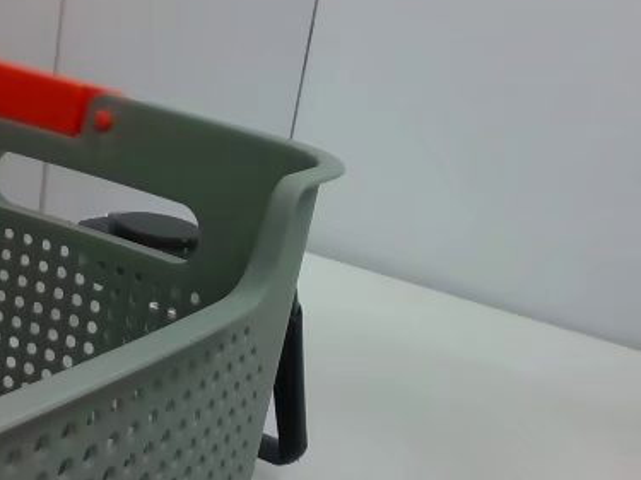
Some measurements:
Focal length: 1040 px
1. What's the depth of point (335, 210) in this frame?
Its depth is about 99.1 cm.
2. Find the depth of point (320, 17).
Approximately 95.8 cm.
3. Distance between point (370, 310) and point (335, 210) please
About 16.9 cm, straight-line.
4. Between point (370, 310) and point (106, 468), which is nearer the lens?
point (106, 468)
5. Is point (293, 410) in front of point (583, 287), as seen from the camera?
Yes
6. Give me the range from the camera to point (246, 117).
Somewhere near 88.5 cm.
7. Could you work out the distance between point (106, 468) and point (293, 410)?
Roughly 24.2 cm.
8. Q: distance between point (583, 287) and point (246, 117)?
I get 32.9 cm.
